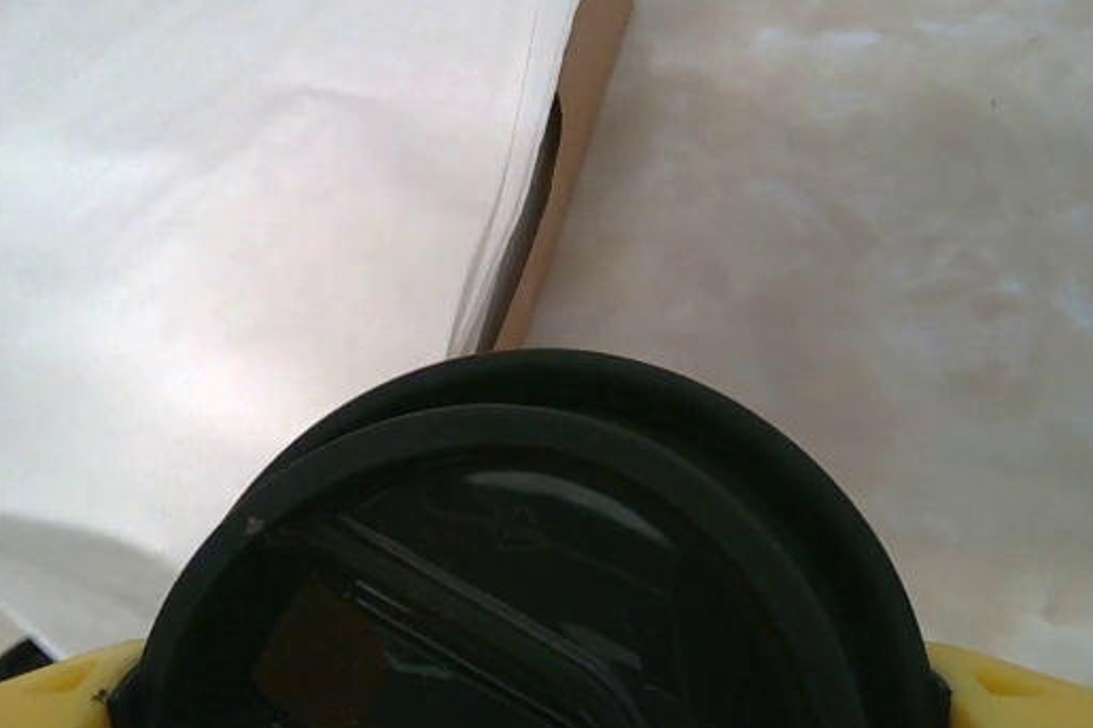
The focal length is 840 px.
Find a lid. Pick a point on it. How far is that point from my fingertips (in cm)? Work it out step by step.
Where the fingertips would meet: pixel (534, 691), depth ≈ 9.3 cm
Lid: pixel (540, 616), depth ≈ 8.1 cm
Forward = object depth − fingertip depth = 8.1 − 9.3 = -1.2 cm
Right of the fingertips ≈ 0.0 cm
Down from the fingertips ≈ -1.2 cm
Total distance = √(forward² + right² + down²) = √((-1.2)² + 0.0² + (-1.2)²) = 1.7 cm
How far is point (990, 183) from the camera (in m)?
0.207
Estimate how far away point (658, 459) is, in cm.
8.0
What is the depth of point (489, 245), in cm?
17.6
